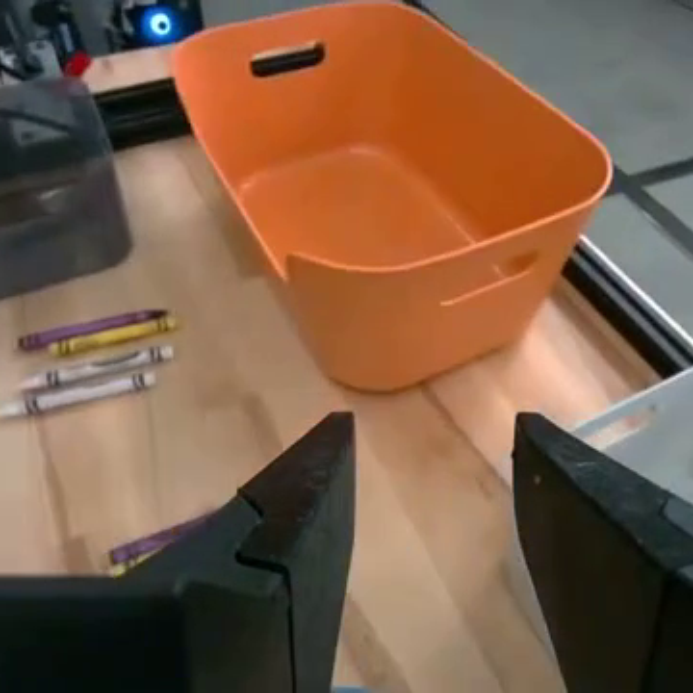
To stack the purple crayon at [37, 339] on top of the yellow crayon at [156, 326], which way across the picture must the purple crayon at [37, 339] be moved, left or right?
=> Right.
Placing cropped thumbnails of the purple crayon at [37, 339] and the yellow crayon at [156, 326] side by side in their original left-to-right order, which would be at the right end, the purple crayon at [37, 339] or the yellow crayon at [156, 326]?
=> The yellow crayon.
